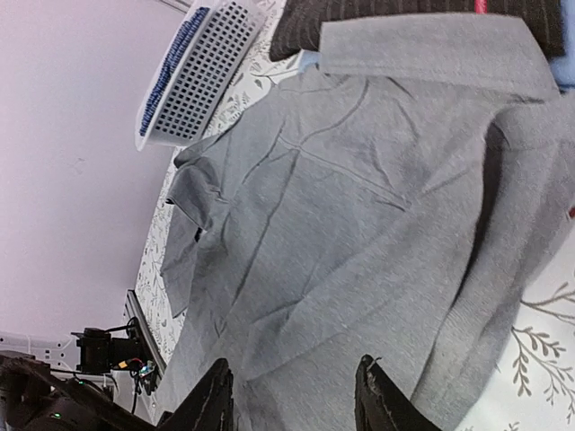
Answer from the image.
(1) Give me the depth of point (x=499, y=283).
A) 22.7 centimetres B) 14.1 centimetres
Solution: B)
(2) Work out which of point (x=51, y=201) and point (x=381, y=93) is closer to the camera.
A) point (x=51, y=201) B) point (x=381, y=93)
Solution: B)
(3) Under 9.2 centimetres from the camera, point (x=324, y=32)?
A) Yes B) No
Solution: B)
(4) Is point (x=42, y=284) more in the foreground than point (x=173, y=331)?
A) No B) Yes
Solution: A)
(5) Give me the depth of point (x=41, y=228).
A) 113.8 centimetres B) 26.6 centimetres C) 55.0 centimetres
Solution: C)
